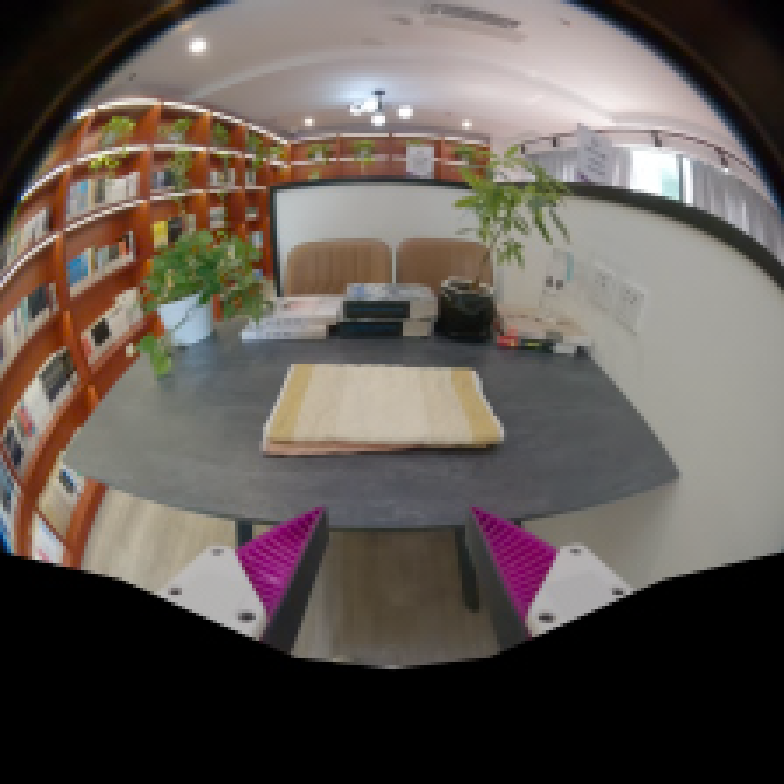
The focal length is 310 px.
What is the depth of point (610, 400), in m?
0.50
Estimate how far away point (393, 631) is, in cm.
73.2
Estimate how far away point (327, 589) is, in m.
0.85
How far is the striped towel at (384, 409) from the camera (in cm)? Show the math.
Physical span: about 32.4 cm
Opposite edges: (274, 409), (491, 409)
Span in the image = 491 - 274 = 217 px
Distance from the camera = focal length * physical span / span in the image = 310 * 32.4 / 217 = 46.3 cm
